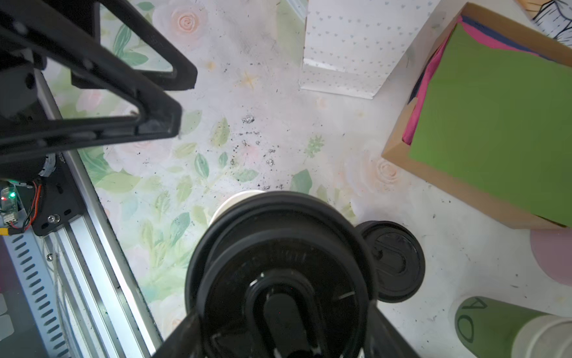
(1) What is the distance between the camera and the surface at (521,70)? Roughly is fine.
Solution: 295 mm
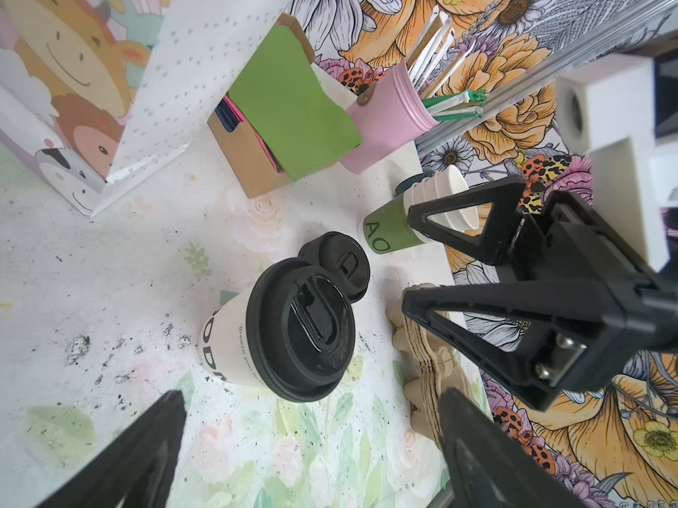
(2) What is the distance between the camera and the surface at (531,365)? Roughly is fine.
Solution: 149 mm
